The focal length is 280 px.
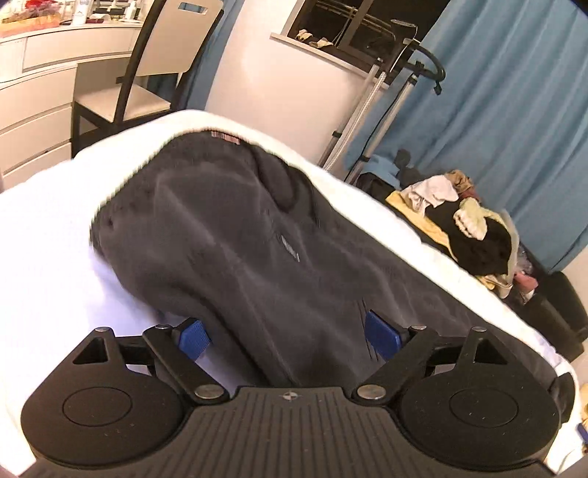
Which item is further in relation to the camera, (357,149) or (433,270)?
(357,149)

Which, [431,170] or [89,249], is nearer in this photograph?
[89,249]

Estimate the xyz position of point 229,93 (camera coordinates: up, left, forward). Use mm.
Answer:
(894, 364, 1405)

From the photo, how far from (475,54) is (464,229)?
2.933ft

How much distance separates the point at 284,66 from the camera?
125.5cm

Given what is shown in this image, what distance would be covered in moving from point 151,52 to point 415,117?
1.19 m

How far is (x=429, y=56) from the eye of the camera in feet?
2.48

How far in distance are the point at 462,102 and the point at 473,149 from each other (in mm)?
257

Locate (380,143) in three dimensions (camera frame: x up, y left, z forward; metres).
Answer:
(0.524, -0.456, 1.289)

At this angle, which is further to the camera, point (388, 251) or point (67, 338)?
point (388, 251)

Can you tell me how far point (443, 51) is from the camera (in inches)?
36.02

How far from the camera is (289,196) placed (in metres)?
0.32

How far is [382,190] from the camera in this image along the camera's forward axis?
1.05 meters

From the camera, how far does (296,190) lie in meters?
0.33

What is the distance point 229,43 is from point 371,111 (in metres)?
0.93

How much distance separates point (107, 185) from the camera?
26.9 cm

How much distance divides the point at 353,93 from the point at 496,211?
1.04m

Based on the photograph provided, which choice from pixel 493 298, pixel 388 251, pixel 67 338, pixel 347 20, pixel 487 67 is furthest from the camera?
pixel 347 20

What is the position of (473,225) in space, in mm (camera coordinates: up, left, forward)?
(85, -749, 951)

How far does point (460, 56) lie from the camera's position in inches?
35.31

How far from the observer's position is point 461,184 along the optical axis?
3.711 feet

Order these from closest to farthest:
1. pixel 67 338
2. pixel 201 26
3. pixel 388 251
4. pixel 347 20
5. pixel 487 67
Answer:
pixel 67 338 → pixel 388 251 → pixel 201 26 → pixel 487 67 → pixel 347 20

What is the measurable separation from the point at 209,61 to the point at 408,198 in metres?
1.28
